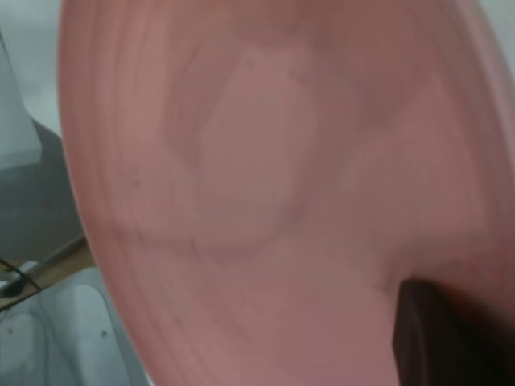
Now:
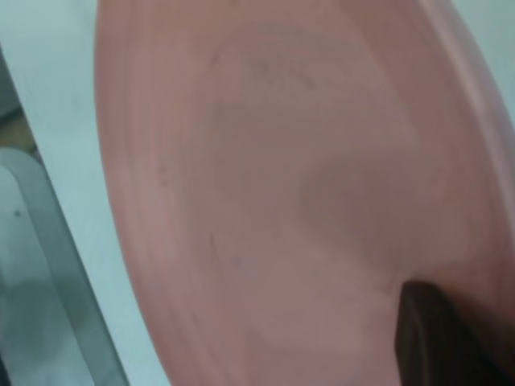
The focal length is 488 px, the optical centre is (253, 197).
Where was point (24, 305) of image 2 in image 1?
out of view
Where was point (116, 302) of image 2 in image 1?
out of view
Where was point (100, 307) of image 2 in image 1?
out of view
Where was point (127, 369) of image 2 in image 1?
out of view
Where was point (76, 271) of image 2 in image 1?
out of view
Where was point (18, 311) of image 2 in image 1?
out of view
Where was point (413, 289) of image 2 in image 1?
on the gripper
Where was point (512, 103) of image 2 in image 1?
out of view
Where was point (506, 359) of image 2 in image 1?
on the gripper
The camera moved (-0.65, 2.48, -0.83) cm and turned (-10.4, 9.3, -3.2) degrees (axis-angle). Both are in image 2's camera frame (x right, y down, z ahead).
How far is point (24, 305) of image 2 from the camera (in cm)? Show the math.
Match in image 1: out of view, so can't triangulate
Depth: about 65.0 cm
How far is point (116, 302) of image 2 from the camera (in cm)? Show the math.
Match in image 1: out of view, so can't triangulate
Depth: about 31.9 cm
